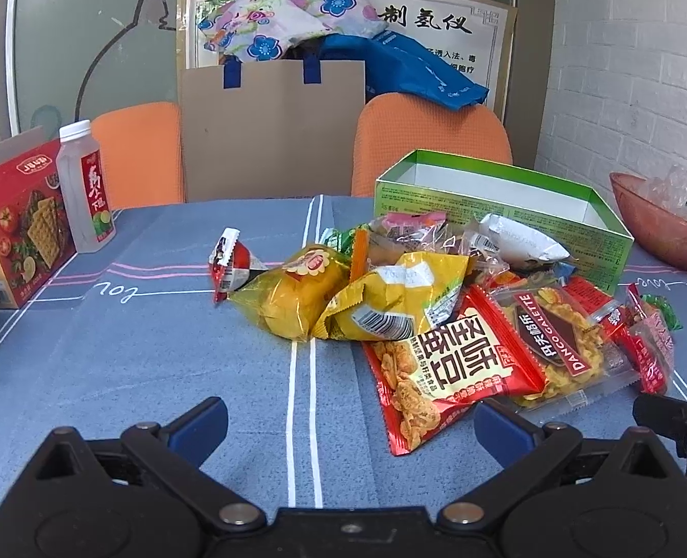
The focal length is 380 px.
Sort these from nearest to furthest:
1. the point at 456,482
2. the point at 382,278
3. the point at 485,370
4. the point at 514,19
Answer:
the point at 456,482 → the point at 485,370 → the point at 382,278 → the point at 514,19

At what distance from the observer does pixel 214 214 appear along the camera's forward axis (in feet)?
1.528

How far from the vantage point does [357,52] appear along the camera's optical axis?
0.724 m

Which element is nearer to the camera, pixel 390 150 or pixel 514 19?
pixel 390 150

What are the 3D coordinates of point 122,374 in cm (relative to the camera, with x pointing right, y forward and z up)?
(-15.3, 22.4, -6.2)

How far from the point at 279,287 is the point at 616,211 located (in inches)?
32.36

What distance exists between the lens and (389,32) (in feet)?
2.775

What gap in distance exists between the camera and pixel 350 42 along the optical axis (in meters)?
0.706

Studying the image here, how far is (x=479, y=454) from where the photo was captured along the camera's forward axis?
18.0 cm

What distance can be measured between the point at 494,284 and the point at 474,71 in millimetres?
935

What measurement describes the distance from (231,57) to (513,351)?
828 mm

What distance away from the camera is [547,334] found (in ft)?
0.730

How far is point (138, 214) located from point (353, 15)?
2.223 ft

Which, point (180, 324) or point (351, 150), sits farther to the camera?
point (351, 150)

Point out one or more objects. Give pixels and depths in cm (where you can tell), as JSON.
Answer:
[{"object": "blue striped cloth", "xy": [138, 351], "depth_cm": 24.3}, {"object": "open green box", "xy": [500, 208]}]

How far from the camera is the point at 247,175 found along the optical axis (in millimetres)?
800

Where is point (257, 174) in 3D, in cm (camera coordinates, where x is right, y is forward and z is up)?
(-18.9, 80.4, 23.3)

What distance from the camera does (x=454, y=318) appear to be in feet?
0.731
